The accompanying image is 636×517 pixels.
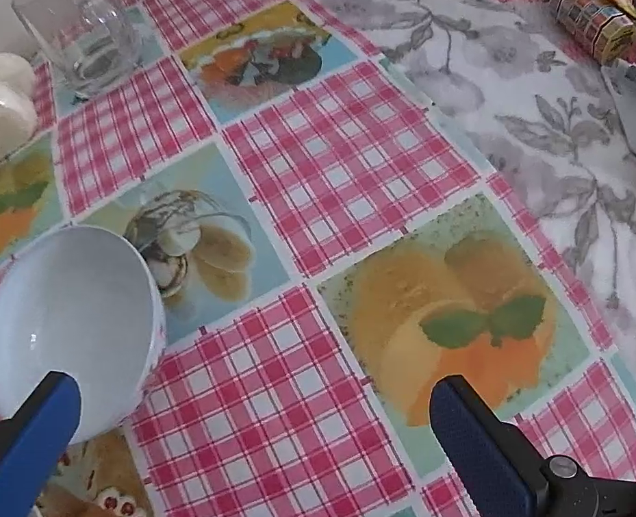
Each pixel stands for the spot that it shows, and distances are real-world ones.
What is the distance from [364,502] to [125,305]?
0.16m

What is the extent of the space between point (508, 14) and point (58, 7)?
14.81 inches

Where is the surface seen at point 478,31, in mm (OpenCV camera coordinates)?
(140, -183, 293)

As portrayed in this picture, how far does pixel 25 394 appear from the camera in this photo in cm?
17.6

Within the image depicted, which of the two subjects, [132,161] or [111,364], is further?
[132,161]

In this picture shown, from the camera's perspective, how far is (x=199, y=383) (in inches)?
8.30

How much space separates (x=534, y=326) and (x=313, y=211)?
5.56 inches

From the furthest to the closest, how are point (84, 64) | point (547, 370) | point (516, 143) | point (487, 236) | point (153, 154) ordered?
point (84, 64)
point (153, 154)
point (516, 143)
point (487, 236)
point (547, 370)

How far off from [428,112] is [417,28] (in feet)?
0.32

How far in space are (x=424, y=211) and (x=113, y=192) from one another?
206mm

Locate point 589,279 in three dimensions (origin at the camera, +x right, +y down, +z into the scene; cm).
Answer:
(15.9, 1.3, 20.8)

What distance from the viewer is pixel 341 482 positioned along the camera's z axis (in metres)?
0.18

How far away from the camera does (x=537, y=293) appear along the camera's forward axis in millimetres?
209

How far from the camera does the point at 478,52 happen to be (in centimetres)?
28.3

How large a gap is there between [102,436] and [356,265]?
174 millimetres

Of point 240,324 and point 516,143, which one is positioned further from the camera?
point 516,143

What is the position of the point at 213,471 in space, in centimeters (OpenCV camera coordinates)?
(-5.0, 11.0, 19.1)

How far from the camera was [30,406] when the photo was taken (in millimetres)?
75

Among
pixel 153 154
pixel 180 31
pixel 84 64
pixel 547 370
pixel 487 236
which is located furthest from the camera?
pixel 180 31

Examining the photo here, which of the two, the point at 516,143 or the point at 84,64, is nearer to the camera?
the point at 516,143

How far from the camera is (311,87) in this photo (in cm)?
28.1

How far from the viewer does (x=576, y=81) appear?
266 mm

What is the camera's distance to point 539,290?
210 millimetres
